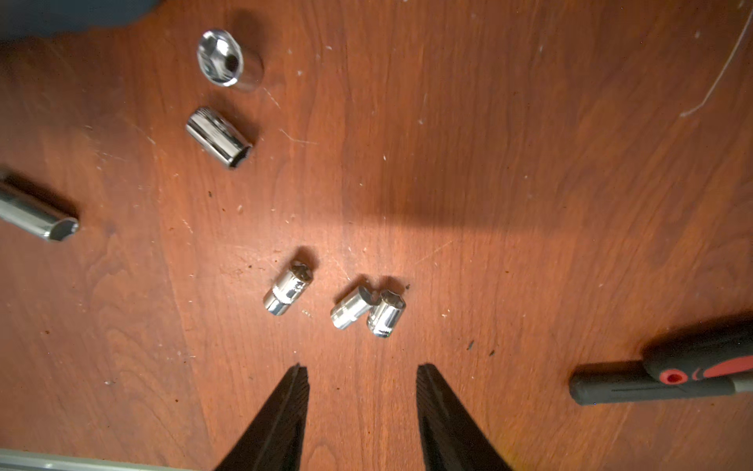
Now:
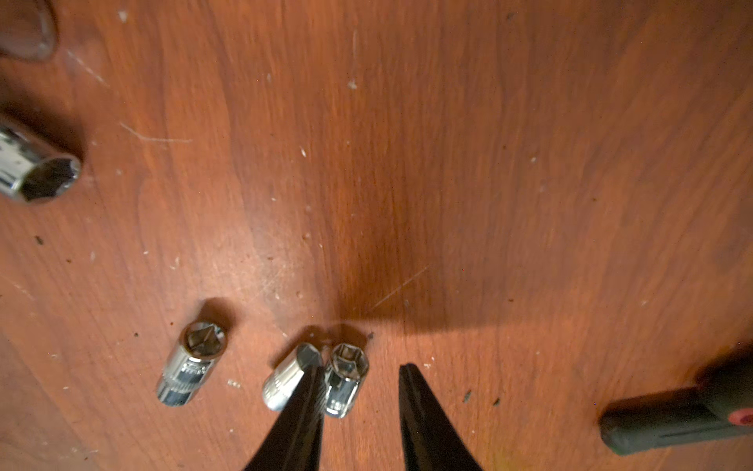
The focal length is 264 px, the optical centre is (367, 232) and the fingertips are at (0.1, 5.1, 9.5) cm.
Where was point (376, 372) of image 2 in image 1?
[407, 316]
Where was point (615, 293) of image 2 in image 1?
[580, 275]
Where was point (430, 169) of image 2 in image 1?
[460, 176]
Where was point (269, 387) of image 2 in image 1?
[336, 312]
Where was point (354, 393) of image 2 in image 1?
[395, 320]
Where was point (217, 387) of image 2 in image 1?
[293, 314]
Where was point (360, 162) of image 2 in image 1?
[418, 167]
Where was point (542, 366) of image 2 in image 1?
[526, 326]
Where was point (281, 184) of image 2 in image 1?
[367, 175]
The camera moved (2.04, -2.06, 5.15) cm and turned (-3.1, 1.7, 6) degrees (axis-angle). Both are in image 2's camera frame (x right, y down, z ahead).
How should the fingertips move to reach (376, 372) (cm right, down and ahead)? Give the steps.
Match in image 1: (407, 316)
Lens distortion: small
Corrected for the turn = (407, 316) rotated by (3.1, -1.7, -6) degrees = (406, 296)
Parallax in y = 296 - 372 = -76 px
Pixels from centre = 296 - 232 = 64 px
Depth = (focal length * move down - pixels from centre * move ahead) / parallax = (264 * (-2.06) - 64 * 5.15) / (-76) = (-543.84 - 329.6) / (-76) = -873.44 / (-76) = 11.5 cm
Right of the camera: about 0.4 cm
Down from the camera: about 5.7 cm
Offset = (right, down, depth) - fingertips = (0.4, 5.7, 11.5) - (0.1, 5.1, 9.5) = (0.3, 0.6, 2.0) cm
Between the fingers? maybe
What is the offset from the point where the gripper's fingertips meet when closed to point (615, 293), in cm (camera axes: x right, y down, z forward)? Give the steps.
Match in image 1: (580, 275)
Lens distortion: small
Corrected for the turn = (580, 275) rotated by (3.1, -1.7, -6) degrees = (569, 238)
Parallax in y = 238 - 293 = -55 px
Pixels from centre = 238 - 232 = 6 px
Depth = (focal length * move down - pixels from centre * move ahead) / parallax = (264 * (-2.06) - 6 * 5.15) / (-55) = (-543.84 - 30.9) / (-55) = -574.74 / (-55) = 10.4 cm
Right of the camera = (x - centre x) * depth / focal length = (615 - 367) * 10.4 / 264 = 9.8 cm
Down from the camera = (y - centre y) * depth / focal length = (293 - 232) * 10.4 / 264 = 2.4 cm
Offset = (right, down, depth) - fingertips = (9.8, 2.4, 10.4) - (0.1, 5.1, 9.5) = (9.7, -2.7, 0.9) cm
Between the fingers? no
